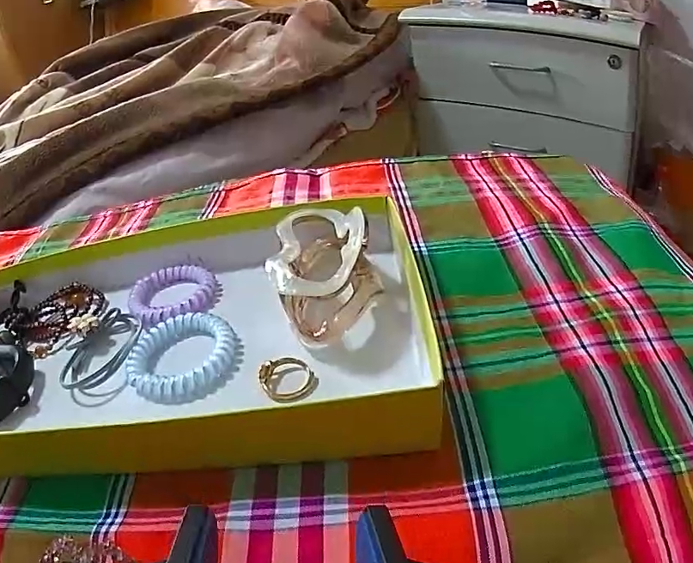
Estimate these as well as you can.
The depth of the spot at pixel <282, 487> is 7.0 inches.
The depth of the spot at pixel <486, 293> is 10.4 inches.
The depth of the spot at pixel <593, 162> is 31.2 inches.
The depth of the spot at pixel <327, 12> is 34.2 inches.
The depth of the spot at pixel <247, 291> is 11.1 inches.
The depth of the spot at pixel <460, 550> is 5.9 inches.
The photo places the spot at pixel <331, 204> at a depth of 11.4 inches.
